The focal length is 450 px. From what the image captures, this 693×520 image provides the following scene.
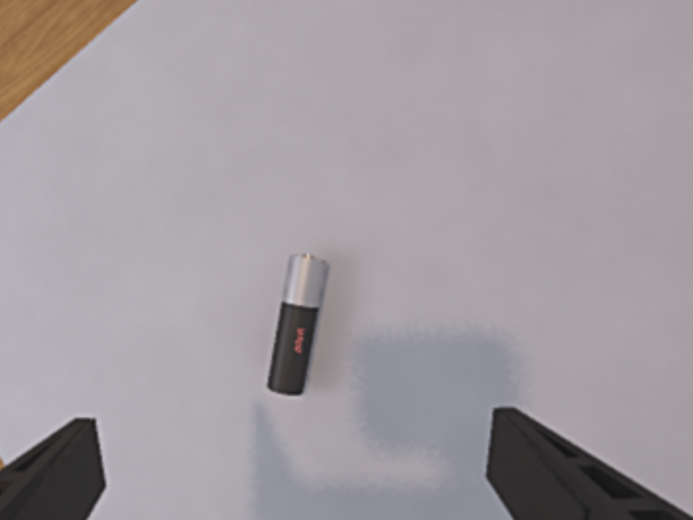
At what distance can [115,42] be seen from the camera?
9.62 inches

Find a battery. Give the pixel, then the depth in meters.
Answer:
(296,324), 0.205 meters

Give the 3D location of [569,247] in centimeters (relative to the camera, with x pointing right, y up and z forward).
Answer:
(9.4, 0.3, 21.3)

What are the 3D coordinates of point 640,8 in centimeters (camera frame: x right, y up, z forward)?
(11.8, 10.1, 21.7)

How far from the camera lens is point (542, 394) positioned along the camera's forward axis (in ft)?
0.688

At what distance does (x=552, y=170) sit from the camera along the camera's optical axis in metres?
0.216

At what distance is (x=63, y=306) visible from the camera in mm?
238

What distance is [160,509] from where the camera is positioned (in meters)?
0.225

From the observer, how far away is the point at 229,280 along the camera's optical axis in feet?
0.751

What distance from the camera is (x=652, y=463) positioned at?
203mm

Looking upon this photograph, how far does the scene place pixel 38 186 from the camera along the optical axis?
24.5cm
